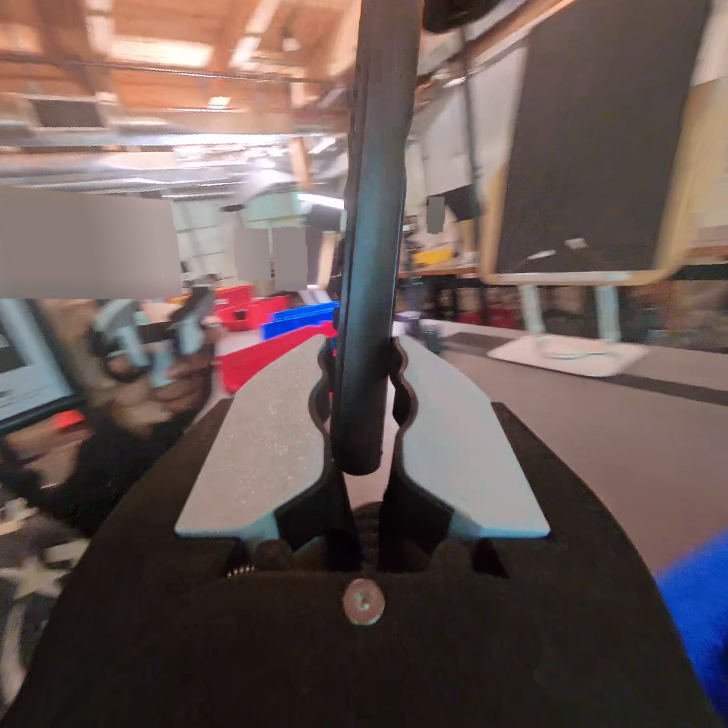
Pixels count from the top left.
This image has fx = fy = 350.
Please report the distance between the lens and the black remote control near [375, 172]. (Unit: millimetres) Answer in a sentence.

Along the camera's viewing axis, the black remote control near [375, 172] is 112 millimetres out.

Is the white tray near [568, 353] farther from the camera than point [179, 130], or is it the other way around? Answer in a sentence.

Of the two, the white tray near [568, 353] and point [179, 130], the farther is point [179, 130].

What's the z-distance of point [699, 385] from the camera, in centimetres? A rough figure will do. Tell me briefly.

Point [699, 385] lies at roughly 50 centimetres from the camera.

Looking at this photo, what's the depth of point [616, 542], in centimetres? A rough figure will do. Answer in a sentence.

Seen from the camera, point [616, 542] lies at a depth of 6 centimetres.

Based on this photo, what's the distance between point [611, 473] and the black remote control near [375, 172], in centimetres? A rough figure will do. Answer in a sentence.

A straight line from point [611, 473] to the black remote control near [375, 172] would be 41 centimetres long.

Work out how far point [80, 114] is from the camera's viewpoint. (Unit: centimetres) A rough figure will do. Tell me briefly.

The camera is separated from point [80, 114] by 353 centimetres.

